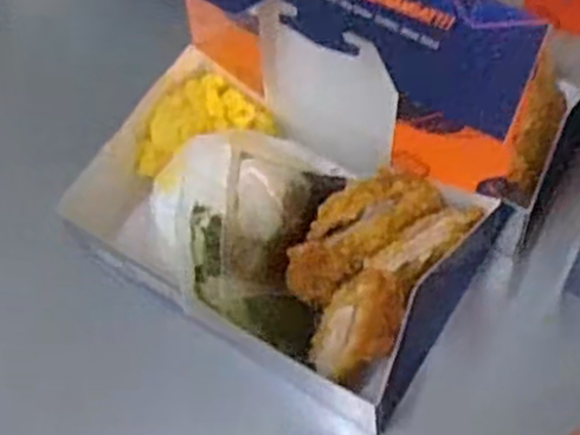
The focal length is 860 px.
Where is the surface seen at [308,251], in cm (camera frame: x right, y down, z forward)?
(0.8, 1.5, 39.3)

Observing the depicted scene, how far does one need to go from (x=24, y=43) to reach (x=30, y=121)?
7.5 cm

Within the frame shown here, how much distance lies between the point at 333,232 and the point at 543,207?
0.12m

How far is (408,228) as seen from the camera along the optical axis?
15.69 inches

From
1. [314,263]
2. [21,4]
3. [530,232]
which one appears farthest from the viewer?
[21,4]

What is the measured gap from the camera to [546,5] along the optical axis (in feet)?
1.32

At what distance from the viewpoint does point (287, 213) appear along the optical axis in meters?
0.41

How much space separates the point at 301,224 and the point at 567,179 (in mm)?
140

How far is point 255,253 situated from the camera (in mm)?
382

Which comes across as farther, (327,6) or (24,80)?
(24,80)

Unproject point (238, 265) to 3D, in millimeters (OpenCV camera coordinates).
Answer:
(-22, 20, 375)

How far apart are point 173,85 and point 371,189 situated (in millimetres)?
123

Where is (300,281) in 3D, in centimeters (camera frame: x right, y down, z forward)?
(0.5, 2.9, 39.5)

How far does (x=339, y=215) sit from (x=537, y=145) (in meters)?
0.10

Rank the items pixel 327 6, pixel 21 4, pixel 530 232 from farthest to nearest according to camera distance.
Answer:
pixel 21 4
pixel 530 232
pixel 327 6

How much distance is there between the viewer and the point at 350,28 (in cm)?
34.0

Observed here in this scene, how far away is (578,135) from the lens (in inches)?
16.86

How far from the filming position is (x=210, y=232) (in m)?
0.38

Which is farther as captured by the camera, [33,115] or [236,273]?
[33,115]

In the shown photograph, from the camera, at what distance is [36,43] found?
834 mm

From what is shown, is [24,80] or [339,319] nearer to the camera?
[339,319]

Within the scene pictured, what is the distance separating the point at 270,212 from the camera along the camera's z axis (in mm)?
392

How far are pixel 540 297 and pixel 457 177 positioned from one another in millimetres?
102
